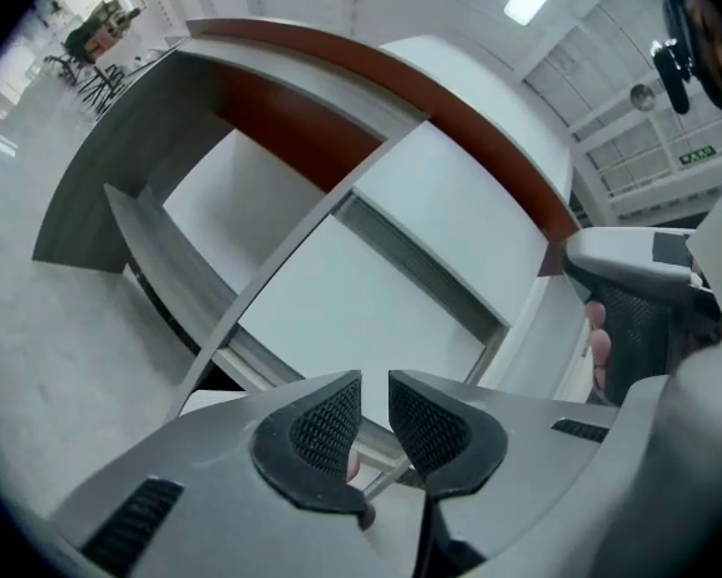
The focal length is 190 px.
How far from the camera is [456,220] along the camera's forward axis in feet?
0.487

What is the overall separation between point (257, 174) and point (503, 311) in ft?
2.344

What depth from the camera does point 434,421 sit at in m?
0.072

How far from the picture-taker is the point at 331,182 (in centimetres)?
37.9

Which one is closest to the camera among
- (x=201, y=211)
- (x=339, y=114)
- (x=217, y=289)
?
(x=339, y=114)

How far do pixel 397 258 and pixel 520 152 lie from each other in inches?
7.08

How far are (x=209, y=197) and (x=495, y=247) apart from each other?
2.532 ft

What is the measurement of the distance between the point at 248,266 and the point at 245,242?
7.5cm

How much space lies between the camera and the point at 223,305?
0.363m

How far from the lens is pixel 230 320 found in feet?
0.459

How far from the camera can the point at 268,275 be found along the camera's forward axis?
0.477 ft

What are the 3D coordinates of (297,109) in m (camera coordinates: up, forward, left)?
(0.307, 0.243, 0.114)

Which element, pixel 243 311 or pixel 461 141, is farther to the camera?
pixel 461 141

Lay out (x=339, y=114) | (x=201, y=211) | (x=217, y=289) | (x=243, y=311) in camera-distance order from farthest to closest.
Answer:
1. (x=201, y=211)
2. (x=217, y=289)
3. (x=339, y=114)
4. (x=243, y=311)

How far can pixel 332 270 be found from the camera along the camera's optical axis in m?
0.153

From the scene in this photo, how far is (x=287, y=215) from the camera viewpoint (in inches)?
20.45

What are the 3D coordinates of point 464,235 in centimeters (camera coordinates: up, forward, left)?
(4.7, 14.9, -9.0)

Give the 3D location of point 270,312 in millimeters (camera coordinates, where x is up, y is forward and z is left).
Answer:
(-20, 145, 73)

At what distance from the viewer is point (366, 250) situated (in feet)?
0.517

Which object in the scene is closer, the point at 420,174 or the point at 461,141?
the point at 420,174

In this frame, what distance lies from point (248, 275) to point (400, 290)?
50.1 centimetres

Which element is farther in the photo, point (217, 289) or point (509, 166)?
point (217, 289)

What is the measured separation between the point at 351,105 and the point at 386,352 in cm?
25.7
